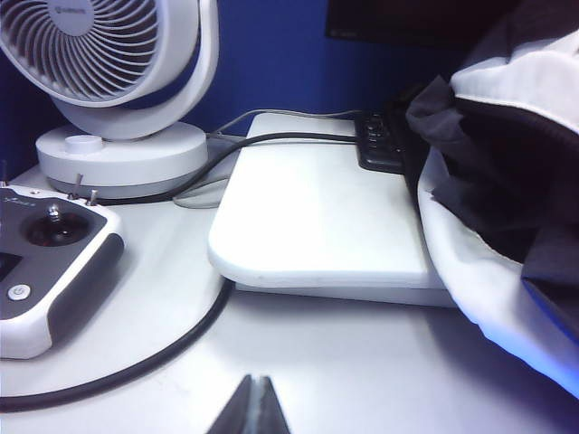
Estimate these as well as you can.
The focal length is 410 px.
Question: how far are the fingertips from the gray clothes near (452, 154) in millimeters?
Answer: 265 mm

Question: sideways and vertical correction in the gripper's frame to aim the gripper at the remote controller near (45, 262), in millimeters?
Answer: 171 mm left, 90 mm down

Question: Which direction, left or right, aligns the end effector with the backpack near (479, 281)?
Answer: right

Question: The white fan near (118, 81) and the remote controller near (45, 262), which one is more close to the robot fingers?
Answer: the remote controller

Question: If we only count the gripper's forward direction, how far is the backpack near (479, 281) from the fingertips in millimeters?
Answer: 147 mm

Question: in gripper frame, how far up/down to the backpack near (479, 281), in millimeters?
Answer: 84 mm down

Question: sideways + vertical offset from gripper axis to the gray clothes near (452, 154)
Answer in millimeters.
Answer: 124 mm right, 29 mm down

